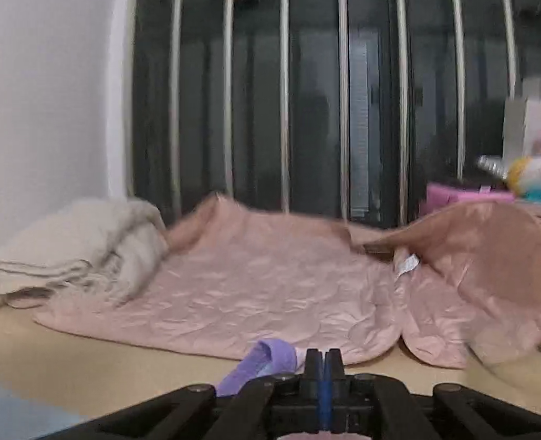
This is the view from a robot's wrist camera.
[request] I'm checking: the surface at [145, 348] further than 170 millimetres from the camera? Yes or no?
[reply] Yes
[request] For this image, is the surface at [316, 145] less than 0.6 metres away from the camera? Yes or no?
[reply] No
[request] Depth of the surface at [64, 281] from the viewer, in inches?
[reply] 20.0 inches
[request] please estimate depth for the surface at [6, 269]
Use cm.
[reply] 52.2 centimetres
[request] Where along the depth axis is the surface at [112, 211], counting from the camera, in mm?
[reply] 638 millimetres
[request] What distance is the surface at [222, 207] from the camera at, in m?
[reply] 0.859 metres
